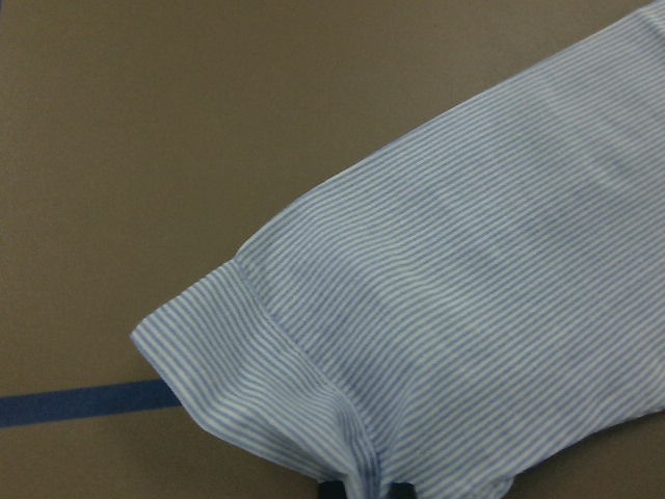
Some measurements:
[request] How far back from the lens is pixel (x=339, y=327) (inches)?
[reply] around 7.1 inches
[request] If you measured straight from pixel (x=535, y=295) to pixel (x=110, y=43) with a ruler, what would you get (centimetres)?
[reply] around 21.5 centimetres
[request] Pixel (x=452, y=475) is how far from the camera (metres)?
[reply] around 0.162 metres
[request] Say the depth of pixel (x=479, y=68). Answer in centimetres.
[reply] around 23.1 centimetres
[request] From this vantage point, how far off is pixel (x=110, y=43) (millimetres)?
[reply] around 218 millimetres
